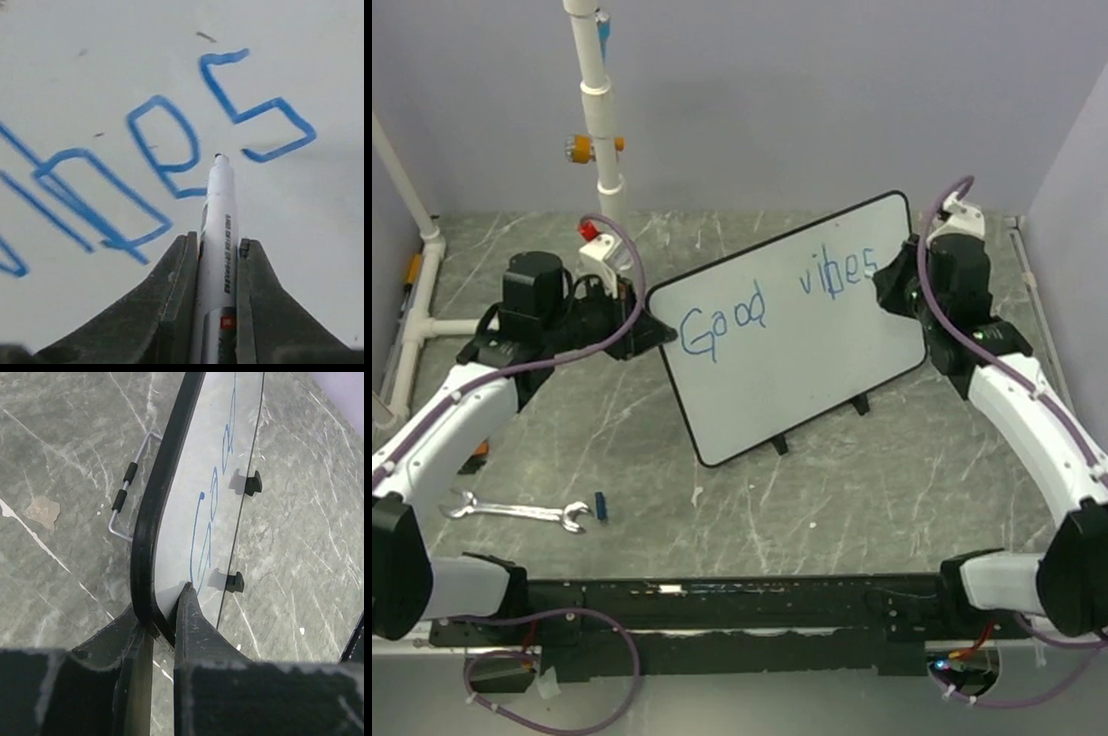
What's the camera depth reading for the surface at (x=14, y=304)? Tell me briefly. 23.5cm or so.
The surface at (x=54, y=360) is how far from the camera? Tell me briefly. Its depth is about 7.2cm.
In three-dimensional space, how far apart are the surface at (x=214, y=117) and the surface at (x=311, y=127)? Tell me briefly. About 3.6cm apart.
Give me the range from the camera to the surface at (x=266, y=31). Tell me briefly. About 18.3cm.
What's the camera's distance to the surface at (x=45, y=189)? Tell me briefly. Somewhere near 20.9cm.
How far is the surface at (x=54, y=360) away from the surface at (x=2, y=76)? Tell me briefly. 13.5cm
